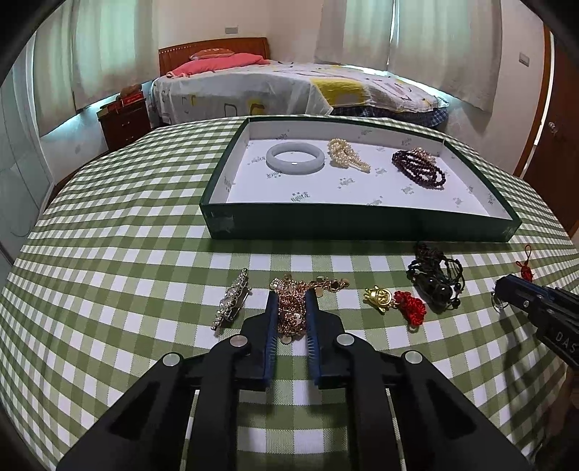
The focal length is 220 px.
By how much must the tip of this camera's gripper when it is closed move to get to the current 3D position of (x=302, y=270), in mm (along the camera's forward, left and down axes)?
(21, -7, -15)

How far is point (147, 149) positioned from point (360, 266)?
0.396 m

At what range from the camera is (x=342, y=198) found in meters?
0.207

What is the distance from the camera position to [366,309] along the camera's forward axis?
132mm

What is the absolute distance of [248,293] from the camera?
13.9cm

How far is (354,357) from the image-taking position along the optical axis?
0.068 meters

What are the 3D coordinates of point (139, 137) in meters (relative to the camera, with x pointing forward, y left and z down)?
(1.479, 1.382, -0.944)

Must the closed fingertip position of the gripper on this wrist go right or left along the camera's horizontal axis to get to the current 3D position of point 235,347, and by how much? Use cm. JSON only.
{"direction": "left", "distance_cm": 2.1}

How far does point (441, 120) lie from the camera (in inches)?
42.66

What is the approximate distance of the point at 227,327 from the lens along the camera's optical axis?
12.2 centimetres

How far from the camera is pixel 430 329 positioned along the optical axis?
0.119 m

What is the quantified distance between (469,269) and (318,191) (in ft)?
0.539

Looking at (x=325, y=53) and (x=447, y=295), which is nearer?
(x=447, y=295)

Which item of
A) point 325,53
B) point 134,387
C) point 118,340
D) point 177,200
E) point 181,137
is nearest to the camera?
point 134,387

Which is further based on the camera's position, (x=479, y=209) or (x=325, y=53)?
(x=325, y=53)

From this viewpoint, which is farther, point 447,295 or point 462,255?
point 462,255

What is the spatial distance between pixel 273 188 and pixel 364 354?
0.179 m

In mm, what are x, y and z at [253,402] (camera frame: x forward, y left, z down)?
(93, 21, 84)

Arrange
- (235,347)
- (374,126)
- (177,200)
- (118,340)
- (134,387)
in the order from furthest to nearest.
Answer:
(374,126) > (177,200) > (118,340) > (235,347) > (134,387)

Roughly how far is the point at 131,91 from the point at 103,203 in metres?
1.998

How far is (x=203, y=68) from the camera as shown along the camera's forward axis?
136.1cm

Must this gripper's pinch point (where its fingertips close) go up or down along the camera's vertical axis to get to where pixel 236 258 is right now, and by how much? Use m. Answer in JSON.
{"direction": "up", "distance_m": 0.023}

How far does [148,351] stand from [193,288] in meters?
0.055

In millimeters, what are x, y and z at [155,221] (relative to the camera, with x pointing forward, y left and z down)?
(184, 132, -20)

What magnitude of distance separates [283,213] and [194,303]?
0.085 metres

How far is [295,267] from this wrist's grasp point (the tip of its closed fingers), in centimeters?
2.9

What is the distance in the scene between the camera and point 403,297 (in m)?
0.129
